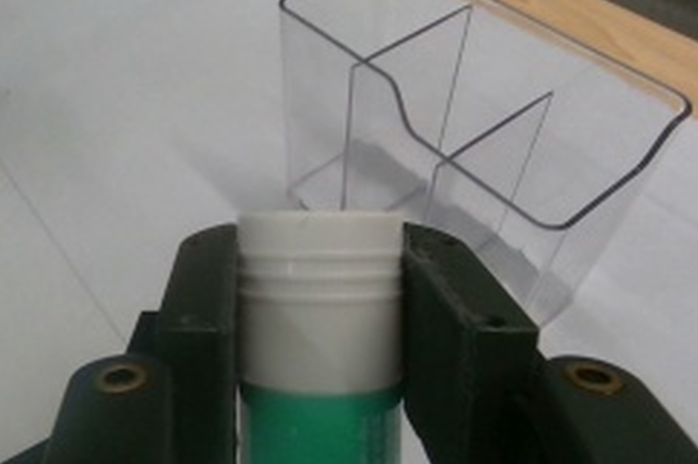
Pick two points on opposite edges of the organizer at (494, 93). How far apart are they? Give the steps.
True span ≈ 13.0 cm
Opposite edges: (284, 45), (622, 215)
Span in pixels = √((622 - 284)² + (215 - 45)²) = 378 px
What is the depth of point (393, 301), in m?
0.09
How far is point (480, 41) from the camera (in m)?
0.24
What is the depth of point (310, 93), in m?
0.24
